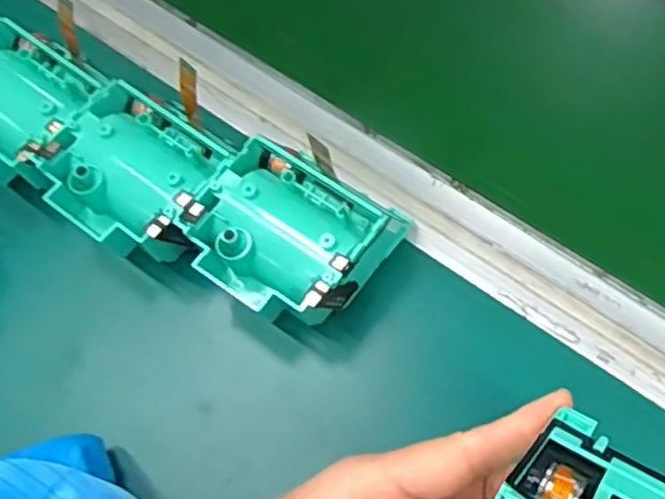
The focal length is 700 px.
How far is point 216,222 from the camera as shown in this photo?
316mm

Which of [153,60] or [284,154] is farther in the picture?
[153,60]

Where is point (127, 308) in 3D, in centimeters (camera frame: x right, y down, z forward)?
(-8.9, 2.7, 34.0)

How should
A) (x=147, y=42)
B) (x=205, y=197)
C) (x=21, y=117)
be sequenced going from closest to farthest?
(x=205, y=197) < (x=21, y=117) < (x=147, y=42)

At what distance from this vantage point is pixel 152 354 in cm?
33.4

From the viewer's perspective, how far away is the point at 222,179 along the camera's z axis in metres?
0.320

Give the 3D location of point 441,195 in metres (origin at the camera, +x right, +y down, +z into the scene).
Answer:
(0.056, -0.026, 0.343)

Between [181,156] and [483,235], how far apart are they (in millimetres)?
143

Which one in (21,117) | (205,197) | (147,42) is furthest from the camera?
(147,42)

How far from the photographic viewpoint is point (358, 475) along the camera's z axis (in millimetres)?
217

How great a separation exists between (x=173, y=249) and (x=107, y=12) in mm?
163

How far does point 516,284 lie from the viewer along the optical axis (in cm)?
31.9

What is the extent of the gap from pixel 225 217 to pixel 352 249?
5.8cm

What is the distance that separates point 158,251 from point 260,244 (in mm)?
54

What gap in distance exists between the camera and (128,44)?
41.7 cm

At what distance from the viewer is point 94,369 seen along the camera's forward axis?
33.8cm

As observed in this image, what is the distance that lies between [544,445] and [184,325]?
188 mm

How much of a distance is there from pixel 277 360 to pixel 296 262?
0.055m

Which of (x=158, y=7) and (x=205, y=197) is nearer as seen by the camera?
(x=205, y=197)

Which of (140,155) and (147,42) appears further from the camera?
(147,42)

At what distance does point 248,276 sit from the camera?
324 mm

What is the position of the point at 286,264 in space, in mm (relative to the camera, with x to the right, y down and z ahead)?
(-17, 6, 303)

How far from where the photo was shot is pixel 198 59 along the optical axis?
40.3cm
